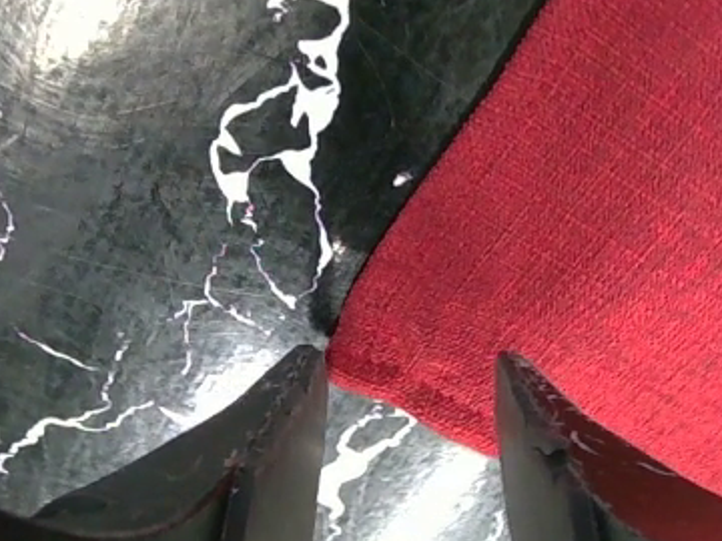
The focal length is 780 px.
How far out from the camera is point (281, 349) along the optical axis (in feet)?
0.524

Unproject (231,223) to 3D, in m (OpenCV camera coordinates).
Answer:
(-0.023, -0.009, 0.144)

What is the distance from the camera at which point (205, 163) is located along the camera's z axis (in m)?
0.138

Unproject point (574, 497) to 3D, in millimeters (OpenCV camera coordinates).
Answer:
(22, 24, 79)

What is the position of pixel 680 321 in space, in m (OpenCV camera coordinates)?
(0.065, 0.010, 0.154)

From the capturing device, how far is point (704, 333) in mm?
155

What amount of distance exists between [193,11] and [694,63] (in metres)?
0.081

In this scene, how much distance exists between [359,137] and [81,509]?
80mm

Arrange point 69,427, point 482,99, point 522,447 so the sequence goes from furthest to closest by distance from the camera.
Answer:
point 69,427 → point 482,99 → point 522,447

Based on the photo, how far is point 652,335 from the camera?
0.510 feet

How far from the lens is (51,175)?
140 mm

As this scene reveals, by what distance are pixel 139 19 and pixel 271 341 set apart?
0.066 meters

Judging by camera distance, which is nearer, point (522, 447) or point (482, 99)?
point (522, 447)

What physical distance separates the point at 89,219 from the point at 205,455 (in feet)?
0.220

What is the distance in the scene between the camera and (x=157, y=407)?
169 mm

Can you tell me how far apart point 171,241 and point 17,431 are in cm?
6.2

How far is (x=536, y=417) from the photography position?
0.107 meters

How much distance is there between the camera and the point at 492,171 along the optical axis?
136 mm

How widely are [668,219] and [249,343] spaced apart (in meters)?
0.085

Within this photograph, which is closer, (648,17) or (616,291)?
(648,17)

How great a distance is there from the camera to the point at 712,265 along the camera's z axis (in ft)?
0.479

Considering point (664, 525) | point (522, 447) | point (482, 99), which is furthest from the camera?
point (482, 99)

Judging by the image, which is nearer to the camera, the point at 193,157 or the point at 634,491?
the point at 634,491
